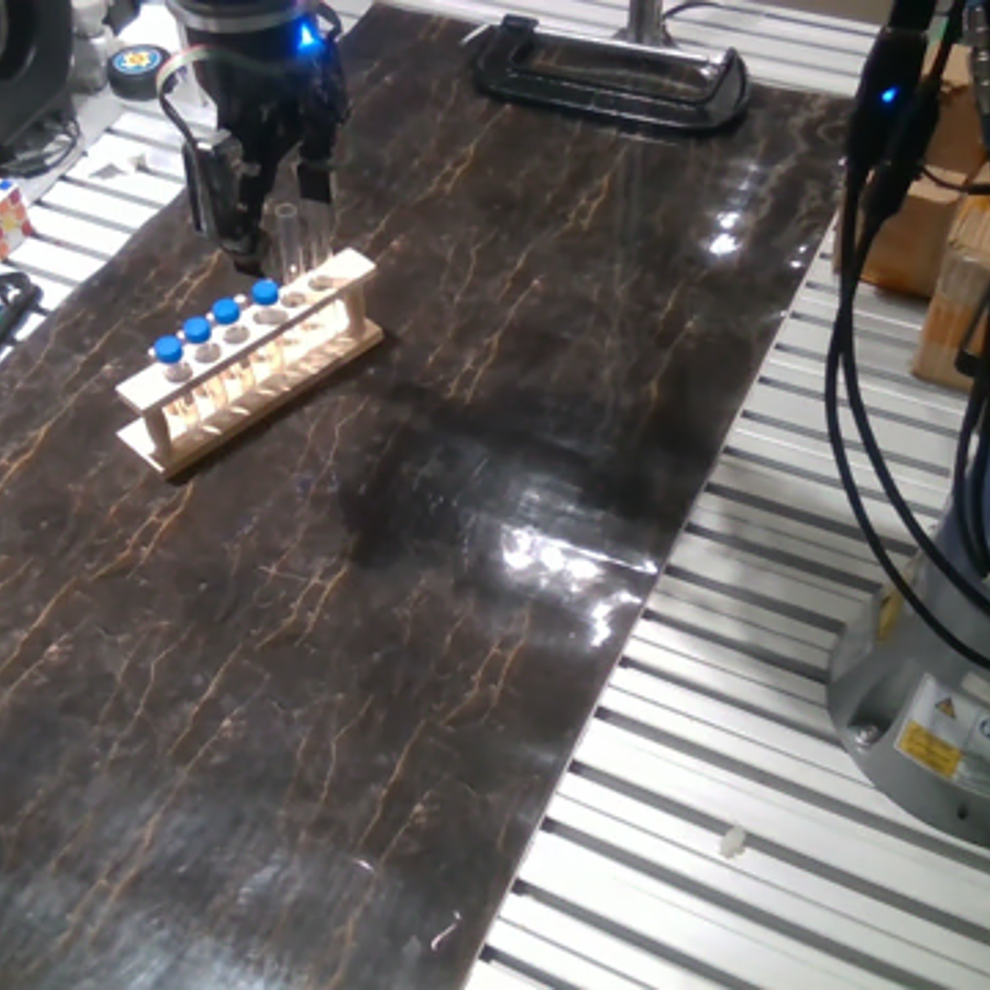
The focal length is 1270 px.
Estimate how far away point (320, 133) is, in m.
0.804
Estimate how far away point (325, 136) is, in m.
0.820
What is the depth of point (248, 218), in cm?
76.9
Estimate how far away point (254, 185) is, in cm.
76.2
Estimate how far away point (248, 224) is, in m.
0.770
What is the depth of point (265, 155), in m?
0.757
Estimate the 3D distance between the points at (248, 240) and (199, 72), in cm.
10.4
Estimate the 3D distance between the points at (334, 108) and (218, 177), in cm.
13.2
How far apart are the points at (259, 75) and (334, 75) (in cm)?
10.3
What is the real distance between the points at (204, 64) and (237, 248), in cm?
11.4
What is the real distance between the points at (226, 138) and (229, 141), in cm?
0.4
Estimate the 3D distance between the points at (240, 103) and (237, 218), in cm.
7.2
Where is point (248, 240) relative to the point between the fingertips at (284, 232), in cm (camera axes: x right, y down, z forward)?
-1.5, 1.6, -5.2
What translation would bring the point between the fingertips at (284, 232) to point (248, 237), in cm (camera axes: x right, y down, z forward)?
-1.5, 1.5, -5.4
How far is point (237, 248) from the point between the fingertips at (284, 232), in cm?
6.1
